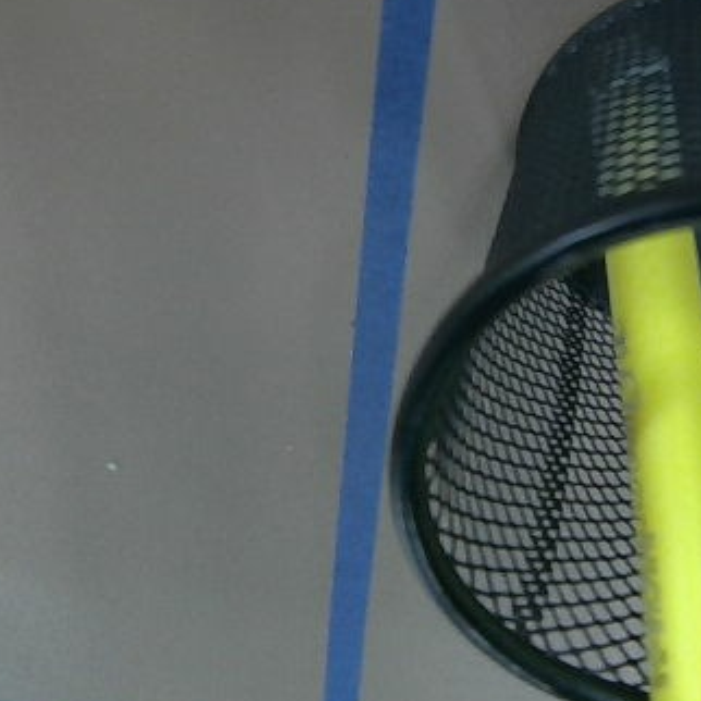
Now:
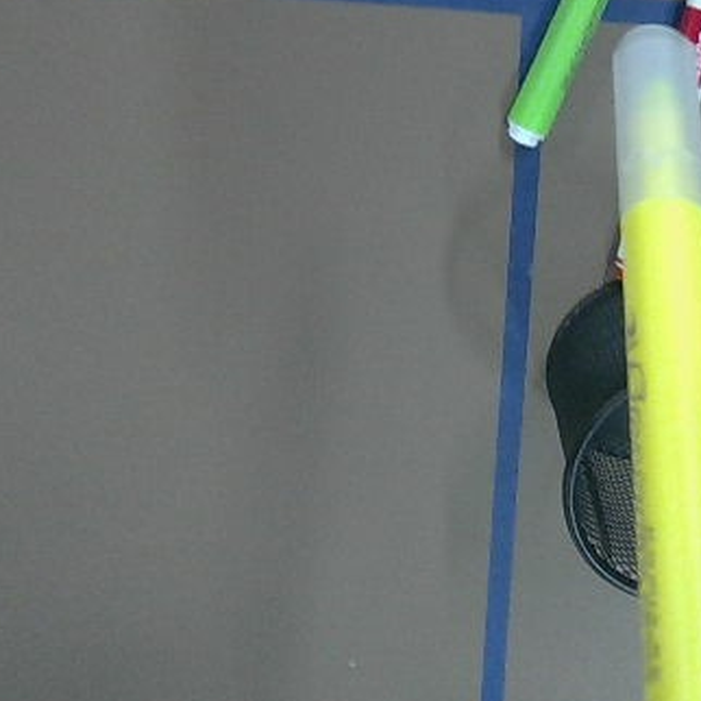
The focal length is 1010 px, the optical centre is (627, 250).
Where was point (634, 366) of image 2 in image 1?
moved
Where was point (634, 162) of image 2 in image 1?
moved
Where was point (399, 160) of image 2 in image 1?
out of view
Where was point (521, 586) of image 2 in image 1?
hidden
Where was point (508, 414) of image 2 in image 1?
[397, 78]
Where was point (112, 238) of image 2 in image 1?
out of view
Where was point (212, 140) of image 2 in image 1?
out of view
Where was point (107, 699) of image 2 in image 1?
out of view
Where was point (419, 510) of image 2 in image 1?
[220, 238]
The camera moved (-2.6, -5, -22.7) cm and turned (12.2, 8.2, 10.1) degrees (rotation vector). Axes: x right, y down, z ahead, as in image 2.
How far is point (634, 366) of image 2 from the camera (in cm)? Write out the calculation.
In image 1: it moved, so can't triangulate
Depth by eye ≈ 15.6 cm
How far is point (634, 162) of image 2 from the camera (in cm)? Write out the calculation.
In image 1: it moved, so can't triangulate
Depth by eye ≈ 17.4 cm
